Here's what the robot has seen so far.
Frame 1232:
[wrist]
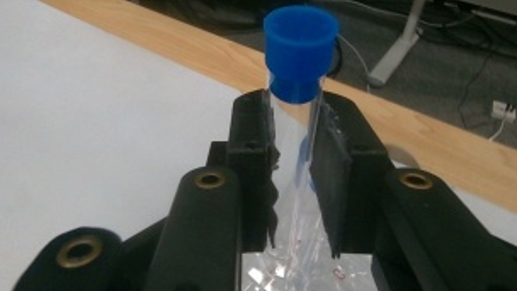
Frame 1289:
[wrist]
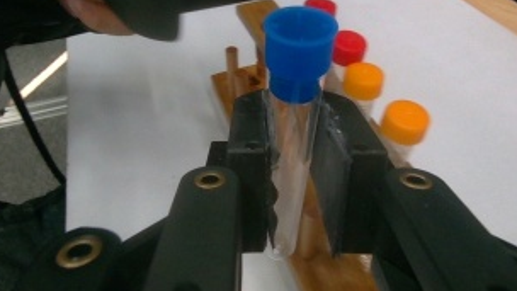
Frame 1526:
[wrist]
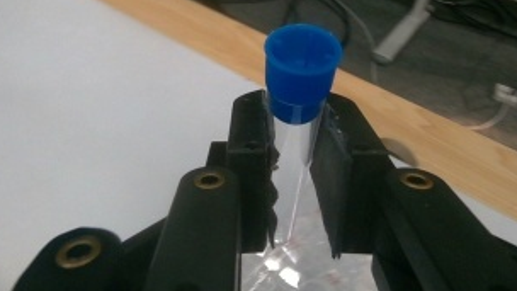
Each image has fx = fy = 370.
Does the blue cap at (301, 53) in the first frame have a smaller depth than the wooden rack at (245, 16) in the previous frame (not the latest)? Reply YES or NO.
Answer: YES
